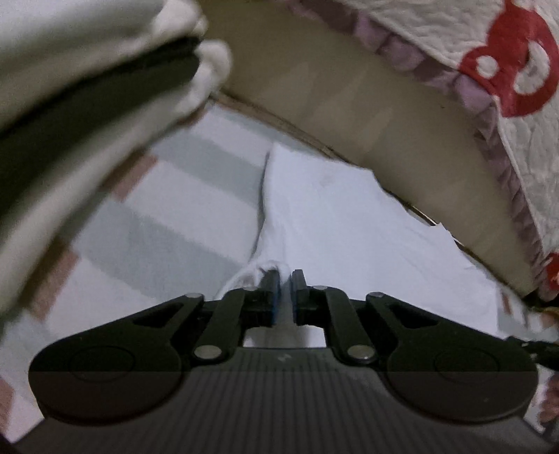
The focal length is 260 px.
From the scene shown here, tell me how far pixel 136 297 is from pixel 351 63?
14.80 inches

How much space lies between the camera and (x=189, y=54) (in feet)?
0.74

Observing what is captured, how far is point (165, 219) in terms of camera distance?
0.22 meters

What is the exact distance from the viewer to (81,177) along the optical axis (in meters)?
0.16

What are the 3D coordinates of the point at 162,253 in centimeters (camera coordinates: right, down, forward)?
(-9.9, 3.0, 20.0)

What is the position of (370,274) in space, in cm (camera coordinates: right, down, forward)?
(9.7, 6.3, 27.1)

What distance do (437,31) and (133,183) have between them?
41.5cm

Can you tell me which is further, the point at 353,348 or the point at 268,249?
the point at 268,249

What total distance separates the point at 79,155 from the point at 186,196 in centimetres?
11.5

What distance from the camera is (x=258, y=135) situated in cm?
35.8

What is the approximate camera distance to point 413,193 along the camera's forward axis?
1.392 ft

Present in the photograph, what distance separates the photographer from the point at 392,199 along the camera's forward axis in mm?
389

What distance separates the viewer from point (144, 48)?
165mm

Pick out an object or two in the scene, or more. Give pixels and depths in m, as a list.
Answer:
- striped sheet [168, 217]: 0.221 m
- white garment [335, 224]: 0.292 m

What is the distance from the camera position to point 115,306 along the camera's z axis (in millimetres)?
156

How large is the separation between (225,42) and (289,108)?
5.96 inches

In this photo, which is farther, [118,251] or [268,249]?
[268,249]

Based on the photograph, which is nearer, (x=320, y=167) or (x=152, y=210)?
(x=152, y=210)
